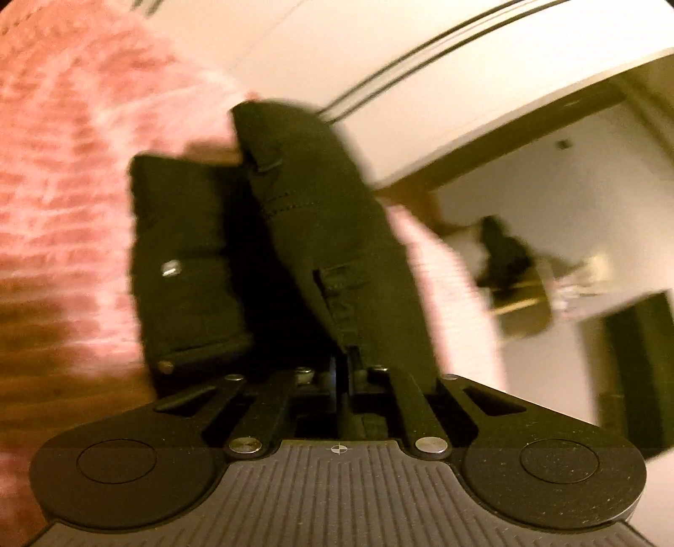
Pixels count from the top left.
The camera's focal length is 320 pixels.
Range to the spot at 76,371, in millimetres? Approximately 96 mm.
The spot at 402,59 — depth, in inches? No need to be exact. Approximately 37 in.
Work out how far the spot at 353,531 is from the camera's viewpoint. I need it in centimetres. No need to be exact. Approximately 4 cm.
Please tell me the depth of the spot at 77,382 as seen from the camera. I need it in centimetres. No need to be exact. Approximately 9 cm.
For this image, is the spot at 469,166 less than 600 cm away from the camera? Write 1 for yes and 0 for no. 1
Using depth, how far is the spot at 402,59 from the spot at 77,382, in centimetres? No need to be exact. Approximately 125 cm.
